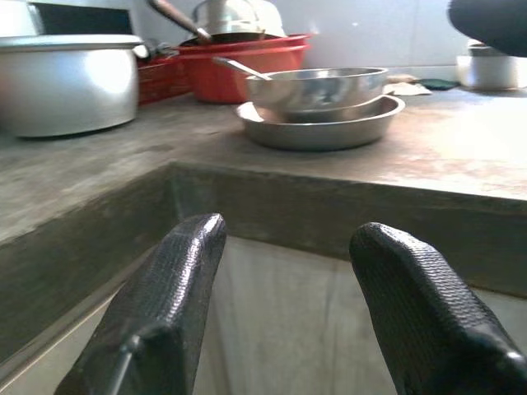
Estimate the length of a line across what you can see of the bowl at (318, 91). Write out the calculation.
Physical span ≈ 13.3 cm
Endpoints: (250, 101), (383, 83)
Span in the image = √((383 - 250)² + (101 - 83)²) = 134 px
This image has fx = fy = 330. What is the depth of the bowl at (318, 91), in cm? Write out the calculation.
Depth = focal length × physical span / span in the image = 330 × 13.3 / 134 = 32.8 cm
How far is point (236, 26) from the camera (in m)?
0.588
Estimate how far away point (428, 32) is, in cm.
67.7
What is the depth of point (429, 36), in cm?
67.8
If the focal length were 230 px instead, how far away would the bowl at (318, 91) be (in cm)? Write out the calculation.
Depth = focal length × physical span / span in the image = 230 × 13.3 / 134 = 22.8 cm
